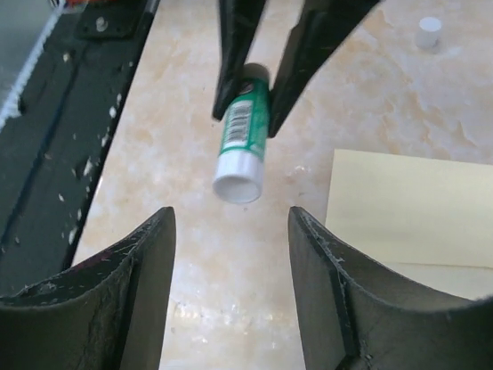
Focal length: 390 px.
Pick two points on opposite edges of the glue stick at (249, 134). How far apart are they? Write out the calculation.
Physical size ≈ 1.8 cm
Endpoints: (224, 131), (267, 136)
Size in the image = sqrt((267 - 224)^2 + (136 - 131)^2) = 43 px
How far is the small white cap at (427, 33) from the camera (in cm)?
34.1
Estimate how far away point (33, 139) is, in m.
0.37
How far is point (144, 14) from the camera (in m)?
0.44
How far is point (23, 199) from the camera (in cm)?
33.9
